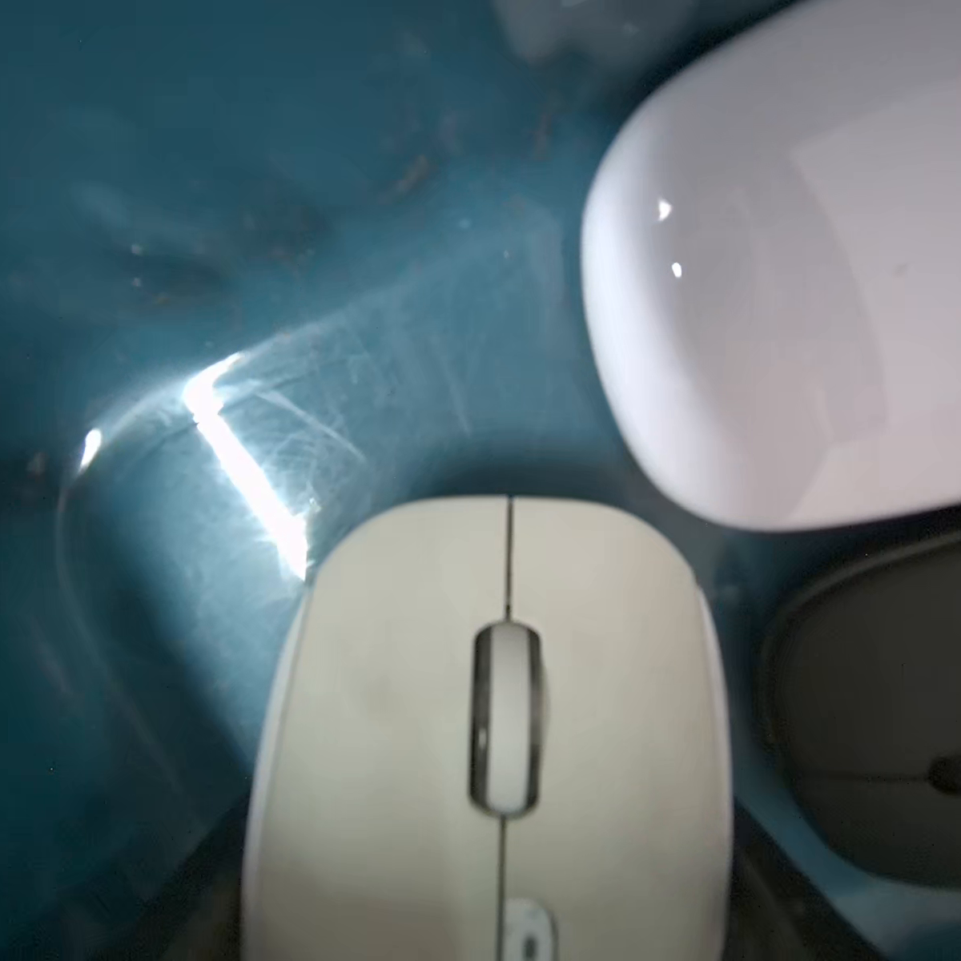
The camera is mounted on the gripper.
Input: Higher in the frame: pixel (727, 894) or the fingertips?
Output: the fingertips
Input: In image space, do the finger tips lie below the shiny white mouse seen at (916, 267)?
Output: yes
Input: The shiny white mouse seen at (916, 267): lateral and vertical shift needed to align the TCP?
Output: 55 millimeters right; 79 millimeters up
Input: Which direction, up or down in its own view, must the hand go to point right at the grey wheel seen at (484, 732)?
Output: up
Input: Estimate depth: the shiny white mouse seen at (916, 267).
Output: 70 millimeters
